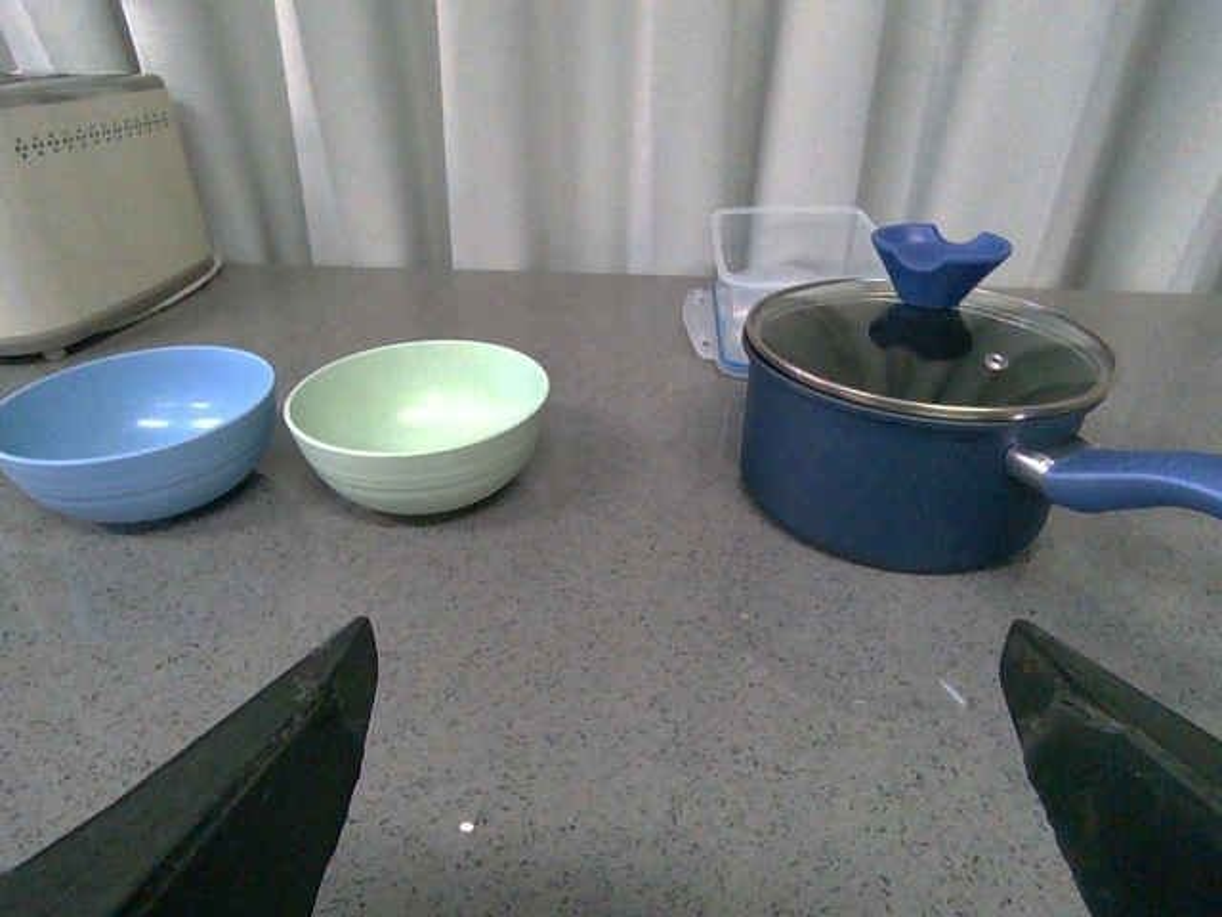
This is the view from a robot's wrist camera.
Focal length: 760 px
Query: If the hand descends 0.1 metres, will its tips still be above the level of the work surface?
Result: yes
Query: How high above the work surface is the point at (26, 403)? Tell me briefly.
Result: Measured up from the work surface, the point at (26, 403) is at 0.053 metres.
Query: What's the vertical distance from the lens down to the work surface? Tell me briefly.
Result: The lens's height over the work surface is 0.226 metres.
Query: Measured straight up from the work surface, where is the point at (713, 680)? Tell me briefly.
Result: Relative to the work surface, the height of the point at (713, 680) is 0.000 metres.
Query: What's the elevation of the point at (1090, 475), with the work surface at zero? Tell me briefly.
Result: Measured up from the work surface, the point at (1090, 475) is at 0.077 metres.
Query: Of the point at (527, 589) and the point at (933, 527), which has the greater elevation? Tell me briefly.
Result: The one that's higher is the point at (933, 527).
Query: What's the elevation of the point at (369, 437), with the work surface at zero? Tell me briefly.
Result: Relative to the work surface, the height of the point at (369, 437) is 0.017 metres.
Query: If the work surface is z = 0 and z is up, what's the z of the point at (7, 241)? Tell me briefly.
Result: Relative to the work surface, the height of the point at (7, 241) is 0.091 metres.
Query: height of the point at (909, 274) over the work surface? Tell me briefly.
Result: Measured up from the work surface, the point at (909, 274) is at 0.124 metres.
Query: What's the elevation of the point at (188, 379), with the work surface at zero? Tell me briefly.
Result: Measured up from the work surface, the point at (188, 379) is at 0.041 metres.
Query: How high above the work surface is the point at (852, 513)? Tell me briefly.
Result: Measured up from the work surface, the point at (852, 513) is at 0.030 metres.
